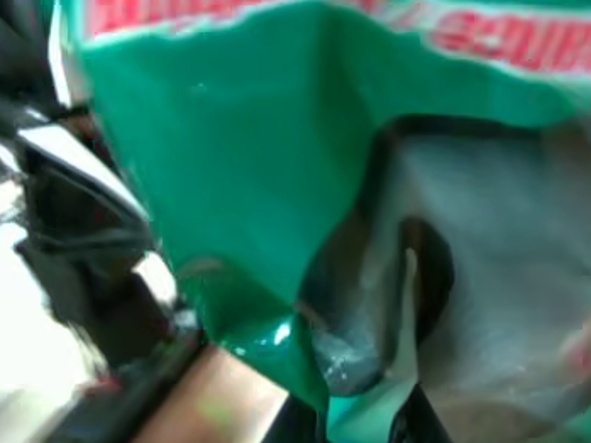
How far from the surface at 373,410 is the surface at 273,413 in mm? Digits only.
333

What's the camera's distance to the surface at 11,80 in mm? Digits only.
348

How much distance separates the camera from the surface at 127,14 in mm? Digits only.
69

